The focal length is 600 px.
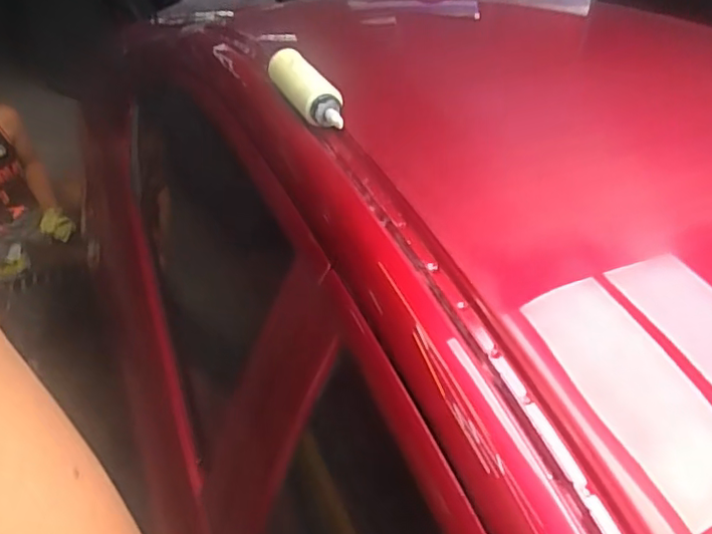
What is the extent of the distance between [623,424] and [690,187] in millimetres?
597

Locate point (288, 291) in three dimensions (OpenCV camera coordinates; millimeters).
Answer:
(-77, 28, 685)

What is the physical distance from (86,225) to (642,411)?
2382mm

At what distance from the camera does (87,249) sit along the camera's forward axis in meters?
2.68

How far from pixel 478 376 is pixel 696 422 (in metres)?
0.81

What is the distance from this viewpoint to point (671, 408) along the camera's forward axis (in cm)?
111.8

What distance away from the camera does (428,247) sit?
60.0 cm

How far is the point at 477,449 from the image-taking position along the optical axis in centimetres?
52.3

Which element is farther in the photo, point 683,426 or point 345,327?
point 683,426

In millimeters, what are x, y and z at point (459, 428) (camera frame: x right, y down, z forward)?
(92, 143, 534)

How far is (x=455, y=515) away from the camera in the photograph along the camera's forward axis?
0.53 metres

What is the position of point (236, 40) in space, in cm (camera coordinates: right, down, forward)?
(-22.6, -42.8, 112.7)

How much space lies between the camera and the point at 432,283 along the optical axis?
23.07 inches

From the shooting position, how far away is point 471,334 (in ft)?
1.77

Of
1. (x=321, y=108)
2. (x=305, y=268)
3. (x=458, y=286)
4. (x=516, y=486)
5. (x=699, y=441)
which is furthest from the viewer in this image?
(x=699, y=441)

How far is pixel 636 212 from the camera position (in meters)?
0.65

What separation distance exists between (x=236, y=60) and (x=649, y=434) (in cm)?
102.1

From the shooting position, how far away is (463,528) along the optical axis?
528 mm

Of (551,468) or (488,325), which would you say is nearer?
(551,468)

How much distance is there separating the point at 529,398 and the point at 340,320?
199mm

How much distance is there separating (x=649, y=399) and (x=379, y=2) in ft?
3.58

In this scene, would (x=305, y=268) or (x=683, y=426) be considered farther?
(x=683, y=426)

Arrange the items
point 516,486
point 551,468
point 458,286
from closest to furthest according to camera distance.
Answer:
point 551,468 → point 516,486 → point 458,286
